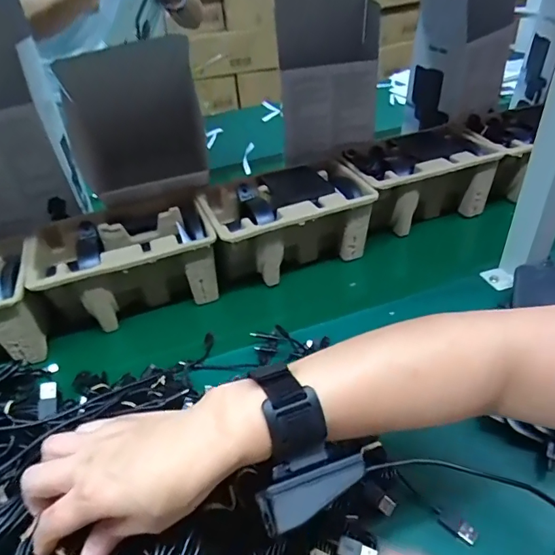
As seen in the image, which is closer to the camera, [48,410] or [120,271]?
[48,410]

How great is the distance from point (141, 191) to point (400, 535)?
49.6cm

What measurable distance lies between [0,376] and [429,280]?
60.3cm

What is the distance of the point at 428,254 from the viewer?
0.73 m

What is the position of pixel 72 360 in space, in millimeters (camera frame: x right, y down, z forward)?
(-254, 103, 561)

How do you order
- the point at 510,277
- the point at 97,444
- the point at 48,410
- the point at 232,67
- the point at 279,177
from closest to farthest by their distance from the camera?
the point at 97,444 < the point at 48,410 < the point at 510,277 < the point at 279,177 < the point at 232,67

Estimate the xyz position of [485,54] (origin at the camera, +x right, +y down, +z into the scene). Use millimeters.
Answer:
(348, -372, 756)

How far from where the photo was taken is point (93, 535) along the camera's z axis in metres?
0.28

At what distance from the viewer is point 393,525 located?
0.38 m

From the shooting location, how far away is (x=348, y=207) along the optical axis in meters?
0.60

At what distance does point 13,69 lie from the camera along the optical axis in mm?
630

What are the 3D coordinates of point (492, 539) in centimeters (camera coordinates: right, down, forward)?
(16.9, 20.6, 35.6)

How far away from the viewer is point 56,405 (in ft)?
1.23

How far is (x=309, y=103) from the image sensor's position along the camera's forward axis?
2.360 ft

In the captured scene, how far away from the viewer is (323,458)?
0.28 metres

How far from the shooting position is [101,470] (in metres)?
0.26

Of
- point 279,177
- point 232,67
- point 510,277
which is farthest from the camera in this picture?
point 232,67

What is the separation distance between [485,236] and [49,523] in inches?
27.70

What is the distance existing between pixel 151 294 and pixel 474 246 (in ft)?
1.70

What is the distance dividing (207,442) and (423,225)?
0.56m

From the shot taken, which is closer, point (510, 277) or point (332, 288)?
point (510, 277)

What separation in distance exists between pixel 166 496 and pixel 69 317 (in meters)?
0.41

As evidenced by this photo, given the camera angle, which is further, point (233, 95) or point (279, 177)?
point (233, 95)
